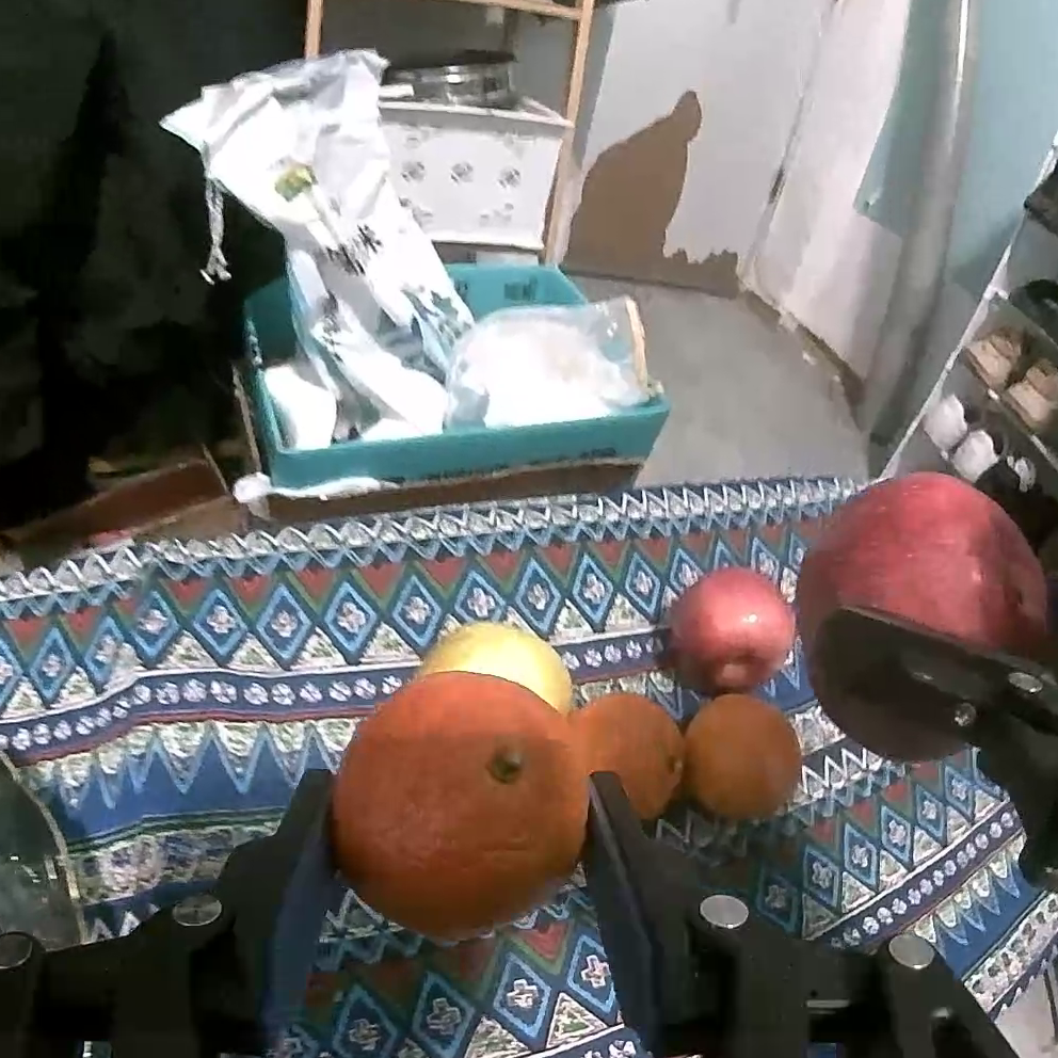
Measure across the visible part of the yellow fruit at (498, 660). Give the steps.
True span ≈ 6.6 cm
Endpoints: (434, 645), (571, 677)
Span in pixels = √((571 − 434)² + (677 − 645)²) = 141 px
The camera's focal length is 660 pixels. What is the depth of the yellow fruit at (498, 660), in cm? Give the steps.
Distance from the camera = focal length × true span ÷ span in pixels = 660 × 6.6 ÷ 141 = 30.9 cm
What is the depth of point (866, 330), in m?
1.344
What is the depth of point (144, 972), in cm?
6.2
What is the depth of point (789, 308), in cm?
154.0
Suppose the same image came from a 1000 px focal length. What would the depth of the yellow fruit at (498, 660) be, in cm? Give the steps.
Distance from the camera = focal length × true span ÷ span in pixels = 1000 × 6.6 ÷ 141 = 46.8 cm
